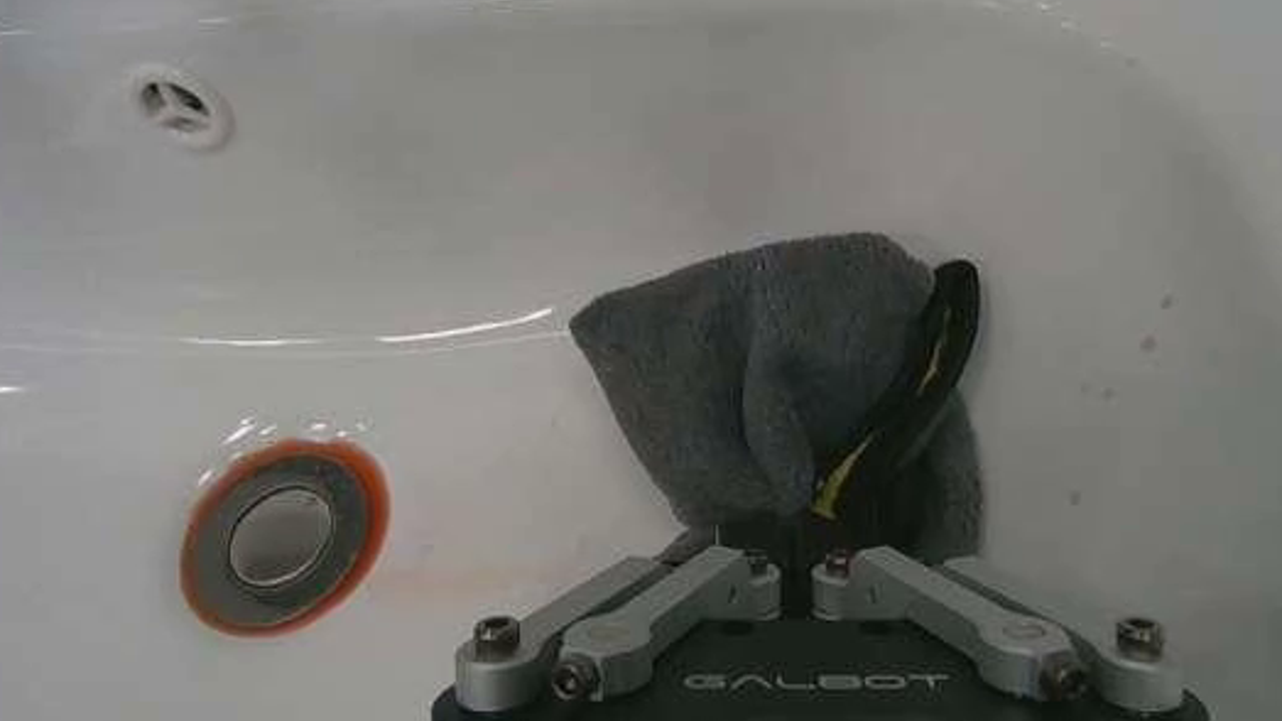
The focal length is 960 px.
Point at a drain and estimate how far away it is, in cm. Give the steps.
Position in the image: (283, 543)
Edges: (284, 445), (284, 629)
Span in pixels = 629 − 445 = 184 px
True span ≈ 6.2 cm
Depth = focal length × true span ÷ span in pixels = 960 × 6.2 ÷ 184 = 32.3 cm
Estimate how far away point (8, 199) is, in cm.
30.1
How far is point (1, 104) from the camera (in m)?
0.279
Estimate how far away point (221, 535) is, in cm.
31.2
